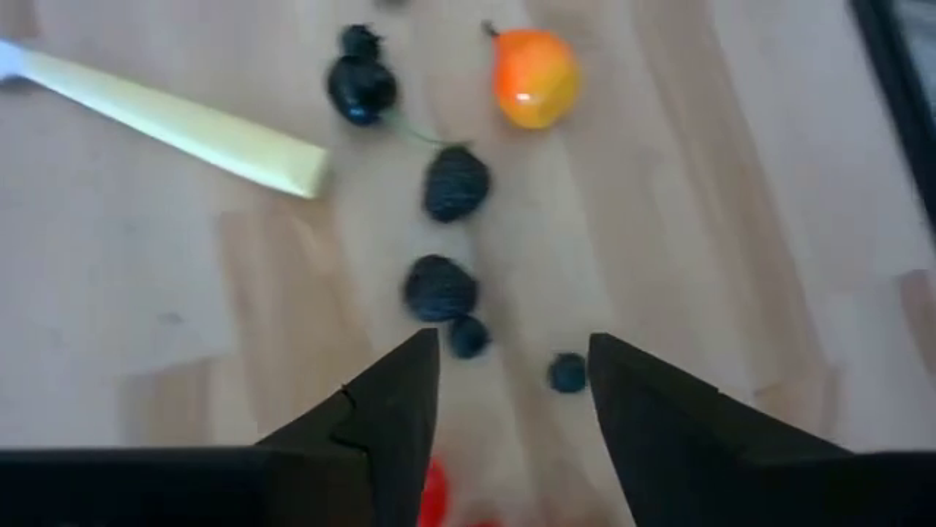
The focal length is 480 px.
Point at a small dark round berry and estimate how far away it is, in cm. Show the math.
Position in the image: (566, 374)
Endpoints: (567, 353), (567, 393)
Apparent size = 393 - 353 = 40 px
Actual size ≈ 1.4 cm
Distance = focal length * actual size / apparent size = 480 * 1.4 / 40 = 16.8 cm
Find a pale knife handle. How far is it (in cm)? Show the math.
Position in the image: (239, 145)
Endpoints: (164, 141), (180, 98)
Apparent size = sqrt((180 - 164)^2 + (141 - 98)^2) = 46 px
Actual size ≈ 1.6 cm
Distance = focal length * actual size / apparent size = 480 * 1.6 / 46 = 16.7 cm
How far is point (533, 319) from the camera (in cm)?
17.5
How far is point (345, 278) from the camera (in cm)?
17.0
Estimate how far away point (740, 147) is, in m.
0.191
